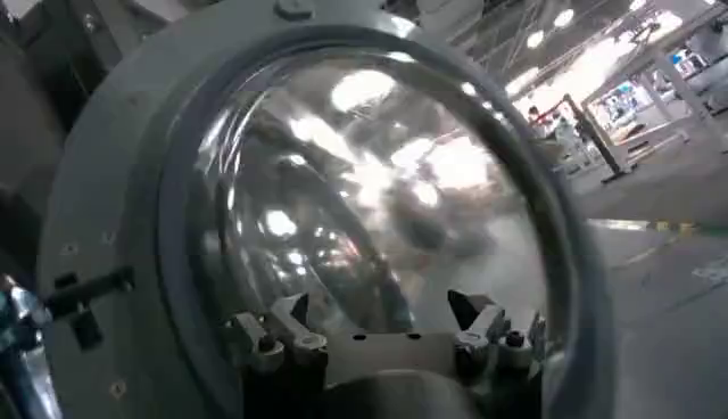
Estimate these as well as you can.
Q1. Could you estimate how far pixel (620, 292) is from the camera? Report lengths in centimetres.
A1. Approx. 140.2 cm

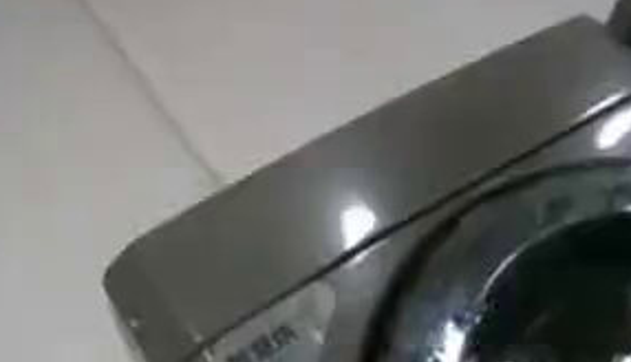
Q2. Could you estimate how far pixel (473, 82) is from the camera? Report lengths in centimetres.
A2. Approx. 83.3 cm

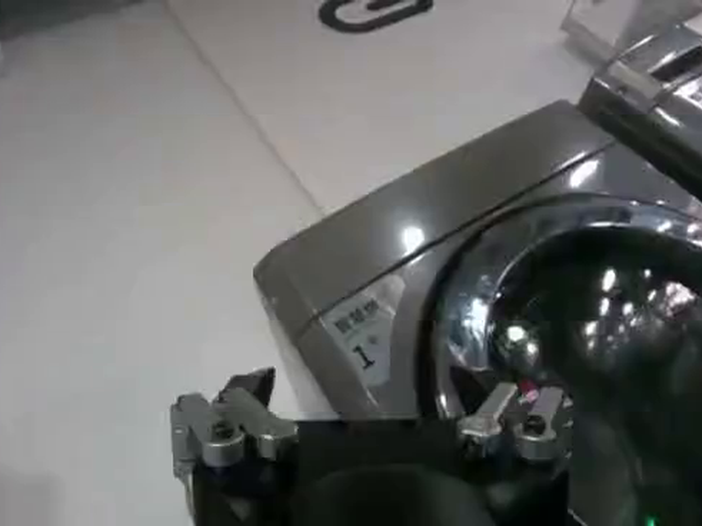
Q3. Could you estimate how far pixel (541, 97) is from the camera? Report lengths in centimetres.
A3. Approx. 218.3 cm

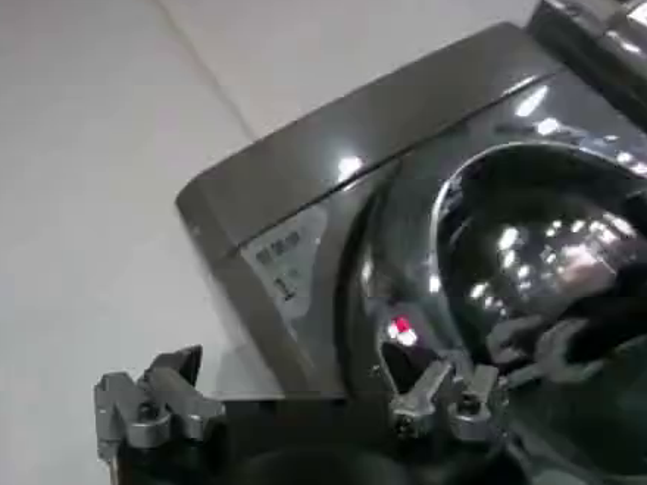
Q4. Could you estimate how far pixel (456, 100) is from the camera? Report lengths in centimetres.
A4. Approx. 76.9 cm

